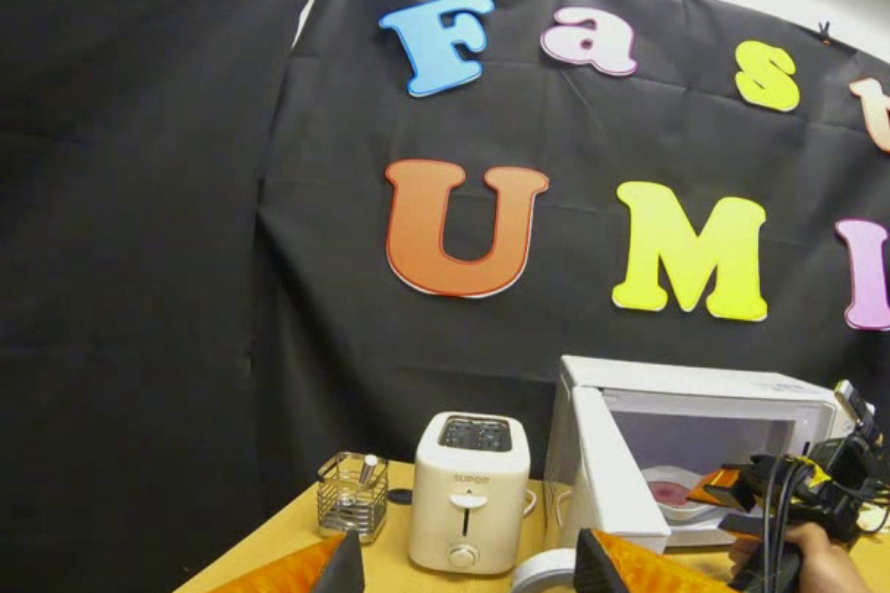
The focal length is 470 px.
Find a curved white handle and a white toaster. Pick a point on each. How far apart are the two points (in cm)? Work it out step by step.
Curved white handle: pixel (546, 570), depth ≈ 18.2 cm
White toaster: pixel (475, 450), depth ≈ 46.3 cm
Offset in the image plane ≈ 4.0 cm
Depth offset = 46.3 - 18.2 = 28.1 cm
Straight-line distance = sqrt(offset in the image plane^2 + depth offset^2) = sqrt(4.0^2 + 28.1^2) = 28.4 cm
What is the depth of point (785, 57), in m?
0.78
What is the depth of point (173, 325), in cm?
63.7
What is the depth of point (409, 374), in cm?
83.9
